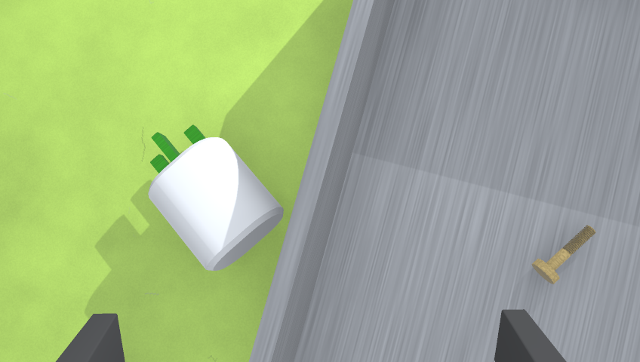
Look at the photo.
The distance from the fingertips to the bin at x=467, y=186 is 14cm.
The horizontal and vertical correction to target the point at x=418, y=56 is 5cm to the right and 5cm up.
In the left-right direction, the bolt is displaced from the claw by 11cm to the right.
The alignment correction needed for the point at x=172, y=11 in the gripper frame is 7cm to the left and 7cm up.
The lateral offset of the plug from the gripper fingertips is 4cm to the left.
